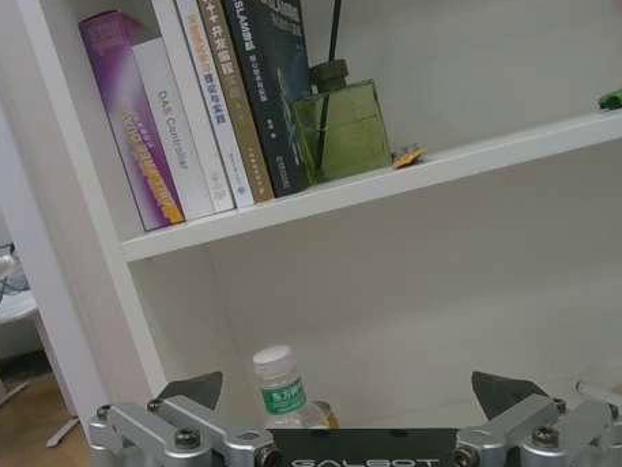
Depth to the spot at [355, 313], please. Use cm.
Answer:
71.4
Depth to the spot at [562, 233], please. Use cm.
Answer:
67.6
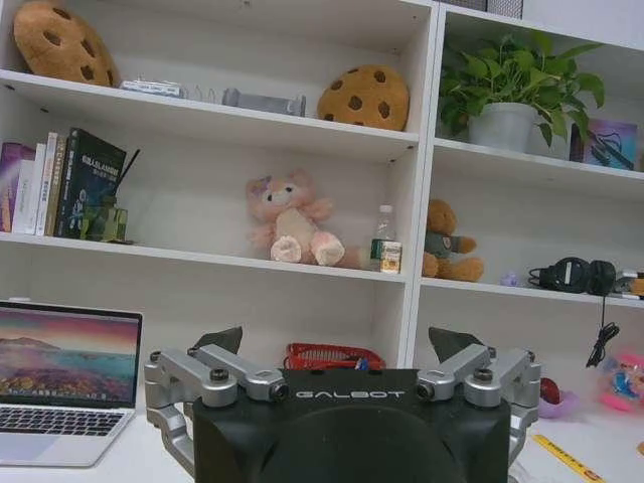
Depth to the spot at [314, 231], please. Use cm.
Answer:
103.8
Depth to the spot at [64, 303], please. Use cm.
Answer:
104.7
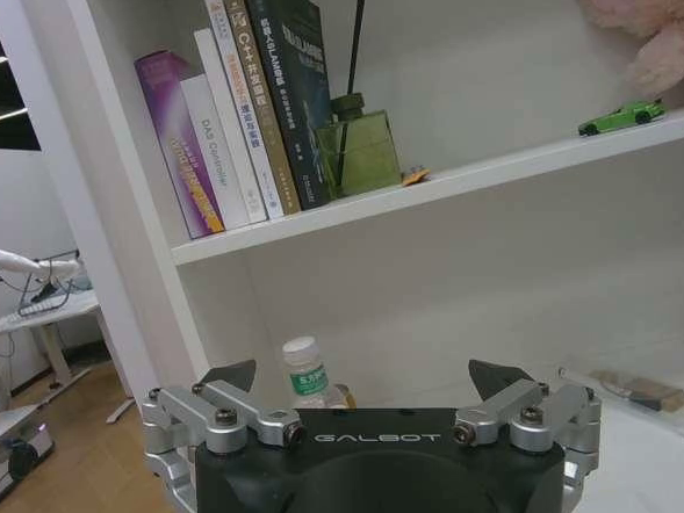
Depth to the spot at [59, 82], please. Use cm.
Answer:
68.3
Depth to the spot at [482, 65], please. Use cm.
Answer:
64.1
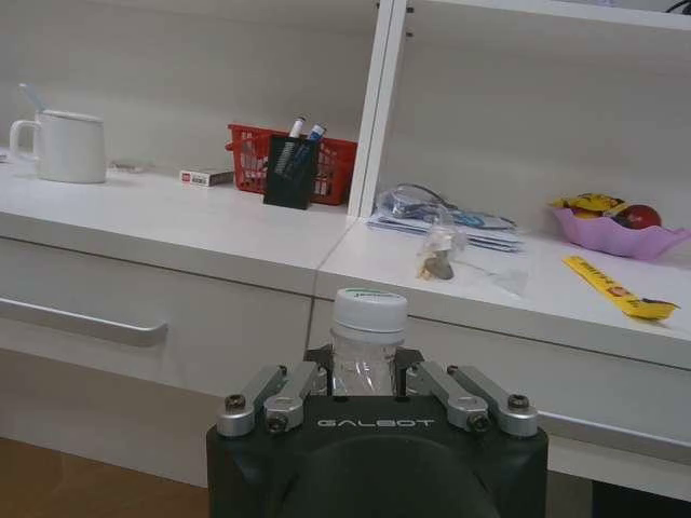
Depth to the spot at [317, 59], please. Use cm.
Answer:
82.9
Depth to the spot at [609, 230], please. Use cm.
Answer:
65.7
